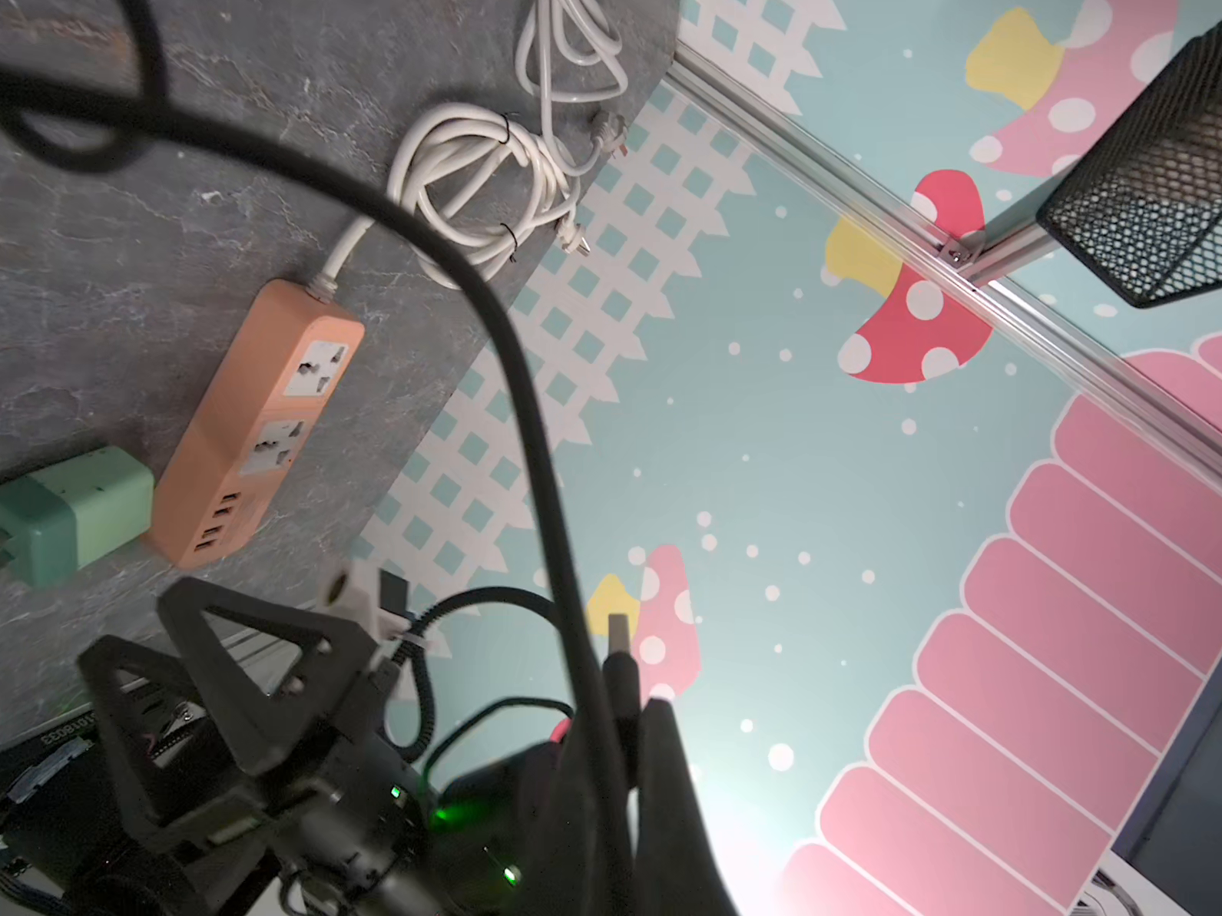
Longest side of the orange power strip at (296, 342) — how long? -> roughly 156 mm
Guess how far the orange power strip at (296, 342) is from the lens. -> roughly 264 mm
